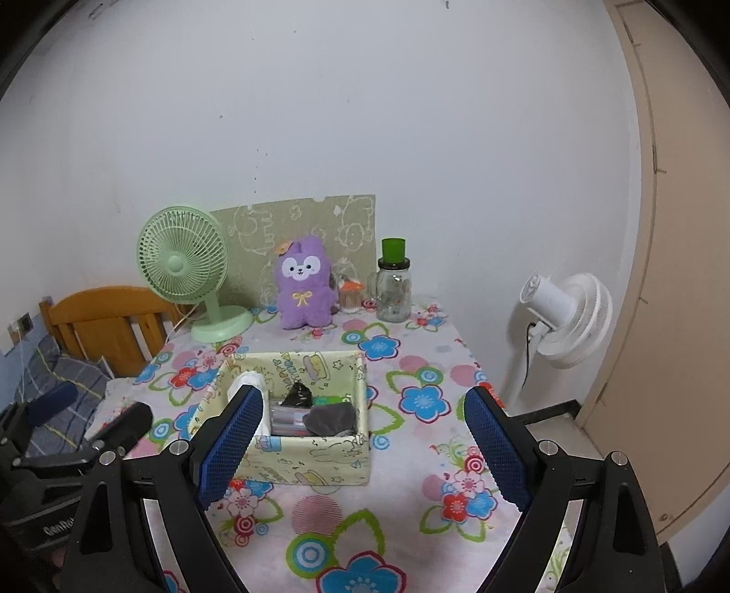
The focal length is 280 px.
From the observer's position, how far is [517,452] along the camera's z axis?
6.8 centimetres

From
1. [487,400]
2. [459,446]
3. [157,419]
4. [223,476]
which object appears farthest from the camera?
[157,419]

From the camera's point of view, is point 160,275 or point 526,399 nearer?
point 160,275

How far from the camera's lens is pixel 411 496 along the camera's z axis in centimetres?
26.7

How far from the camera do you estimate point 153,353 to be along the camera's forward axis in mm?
760

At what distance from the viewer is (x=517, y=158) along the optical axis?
609mm

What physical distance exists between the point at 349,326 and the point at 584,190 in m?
0.875

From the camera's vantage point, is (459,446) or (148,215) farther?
(148,215)

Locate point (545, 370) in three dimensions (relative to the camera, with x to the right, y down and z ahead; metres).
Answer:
(0.756, 0.238, 0.968)

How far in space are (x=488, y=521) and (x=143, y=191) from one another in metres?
1.019

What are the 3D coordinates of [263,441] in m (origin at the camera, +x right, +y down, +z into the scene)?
(-0.095, 0.124, 0.239)

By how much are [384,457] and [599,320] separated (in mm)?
611

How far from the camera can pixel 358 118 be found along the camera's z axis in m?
0.559

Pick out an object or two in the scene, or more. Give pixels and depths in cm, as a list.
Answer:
- purple plush toy (304, 292): 61.2 cm
- yellow fabric basket (315, 461): 25.5 cm

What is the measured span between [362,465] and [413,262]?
1.867ft

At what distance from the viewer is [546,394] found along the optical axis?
1045 millimetres

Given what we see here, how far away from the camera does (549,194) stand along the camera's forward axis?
65.2cm

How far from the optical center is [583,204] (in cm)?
66.4
